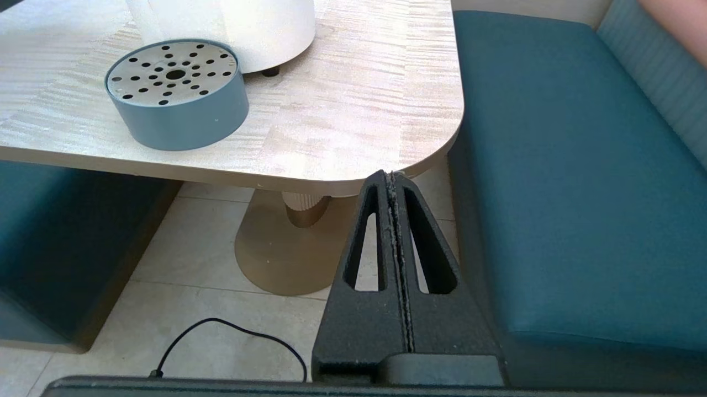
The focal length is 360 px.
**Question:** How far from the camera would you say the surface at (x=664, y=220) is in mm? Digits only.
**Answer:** 634

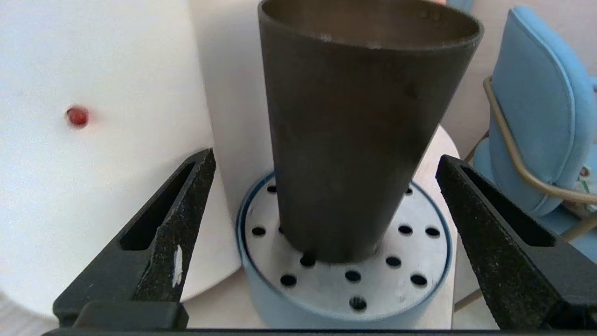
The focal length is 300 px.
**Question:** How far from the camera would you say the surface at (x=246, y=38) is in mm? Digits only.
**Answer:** 137

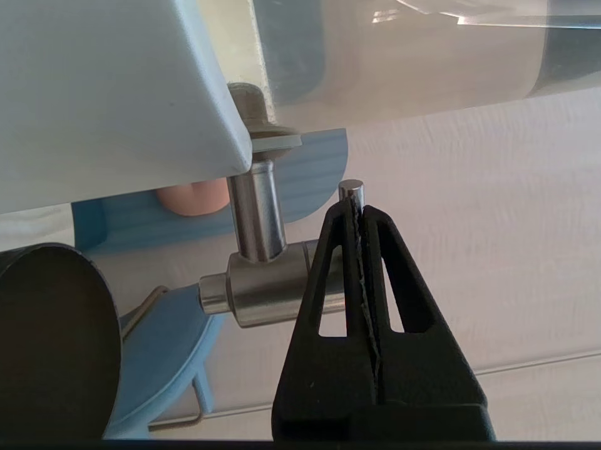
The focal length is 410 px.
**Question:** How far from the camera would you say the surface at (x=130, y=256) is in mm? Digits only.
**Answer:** 1300

